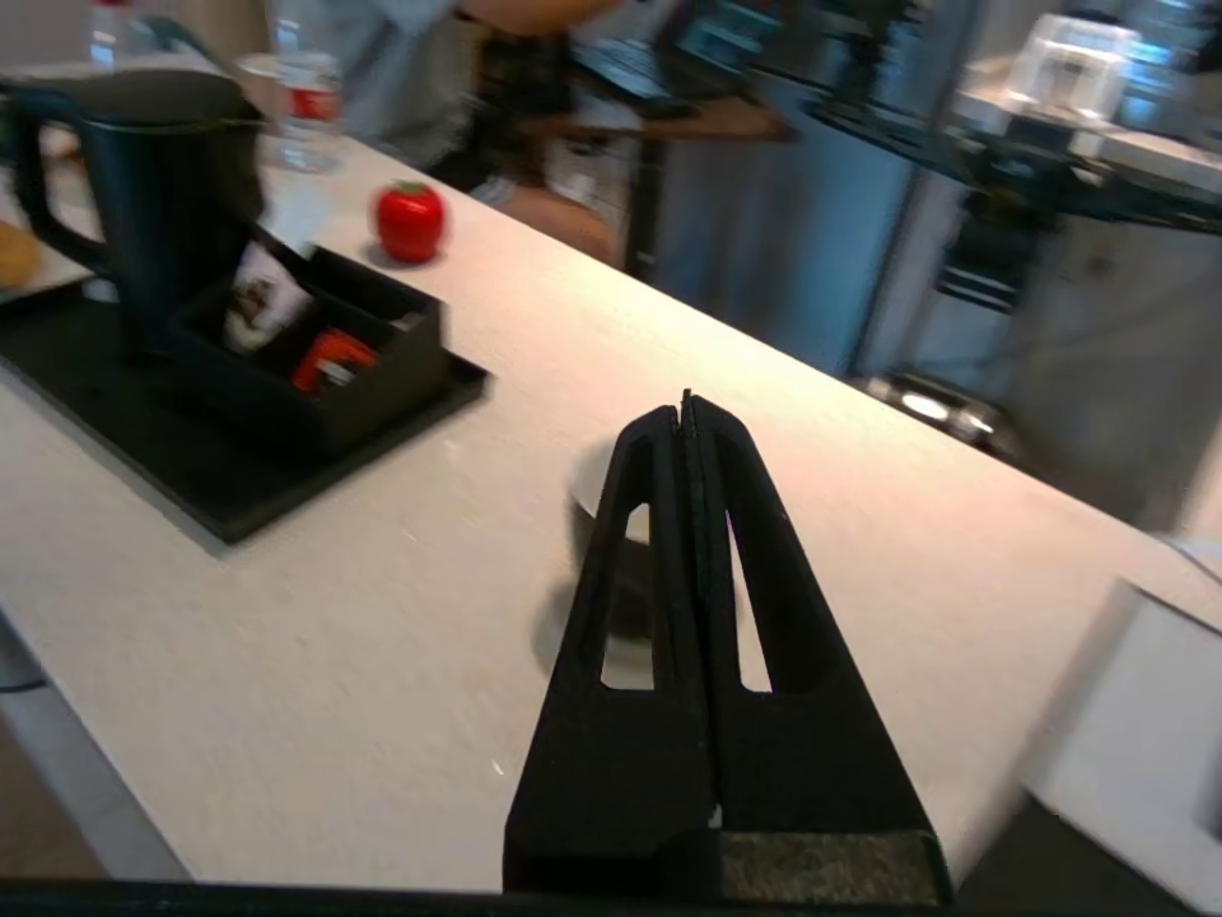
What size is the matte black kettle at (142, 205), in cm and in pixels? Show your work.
Real size ≈ 20.6 cm
Endpoints: (131, 70), (156, 352)
Size in pixels = √((156 - 131)² + (352 - 70)²) = 283 px
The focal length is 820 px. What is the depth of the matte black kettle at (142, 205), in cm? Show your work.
Depth = focal length × real size / size in pixels = 820 × 20.6 / 283 = 59.7 cm
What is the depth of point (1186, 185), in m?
1.25
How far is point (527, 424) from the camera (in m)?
0.64
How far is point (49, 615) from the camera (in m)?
0.46
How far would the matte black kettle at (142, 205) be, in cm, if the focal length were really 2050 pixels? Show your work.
Depth = focal length × real size / size in pixels = 2050 × 20.6 / 283 = 149.2 cm
